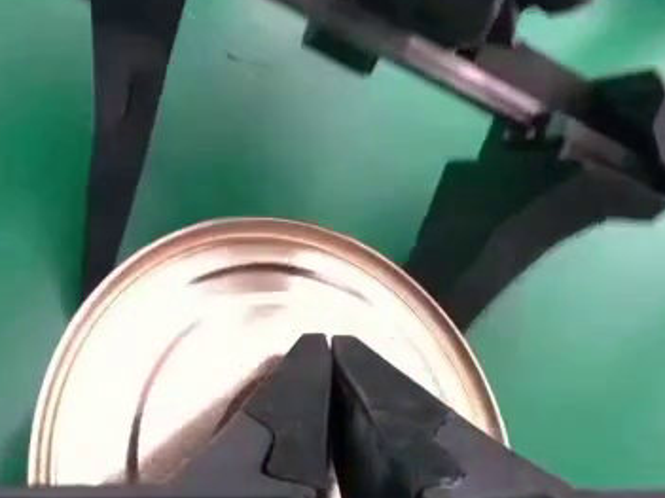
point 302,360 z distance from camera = 9.1cm
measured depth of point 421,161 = 21.0cm
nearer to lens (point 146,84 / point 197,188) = point 146,84
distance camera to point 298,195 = 17.7cm
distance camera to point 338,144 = 19.4cm
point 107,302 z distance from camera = 10.0cm
